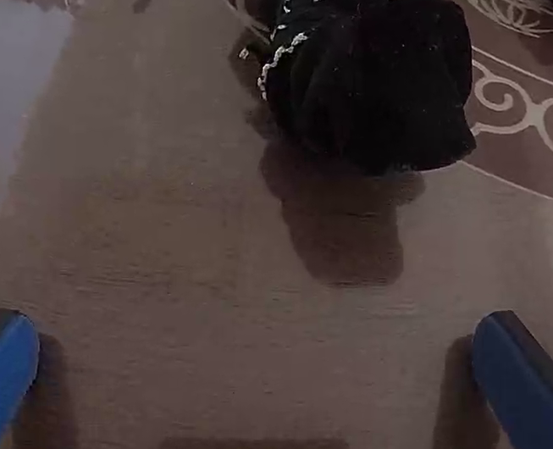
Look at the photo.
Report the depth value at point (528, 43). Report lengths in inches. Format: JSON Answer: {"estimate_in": 6.7}
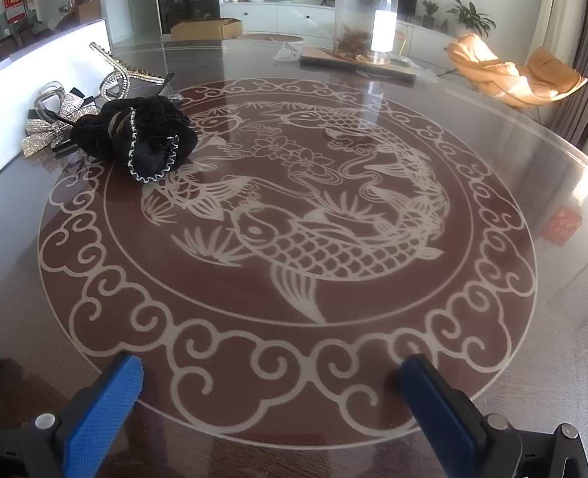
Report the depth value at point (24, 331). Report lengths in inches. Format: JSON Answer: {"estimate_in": 4.1}
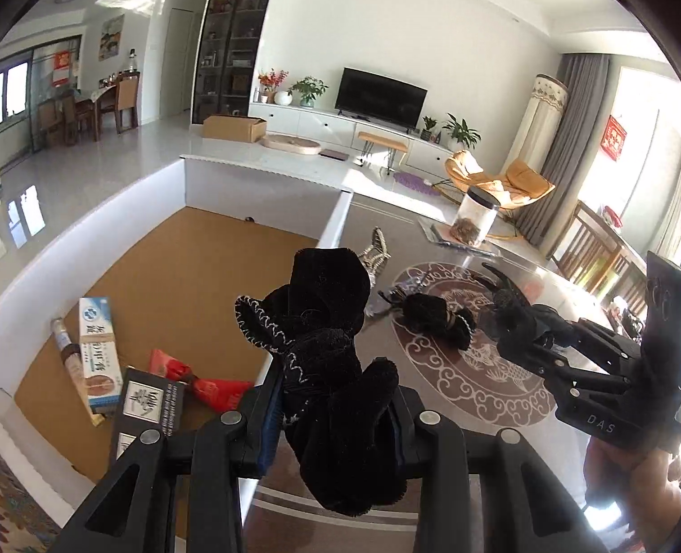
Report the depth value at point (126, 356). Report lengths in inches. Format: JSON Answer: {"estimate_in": 8.9}
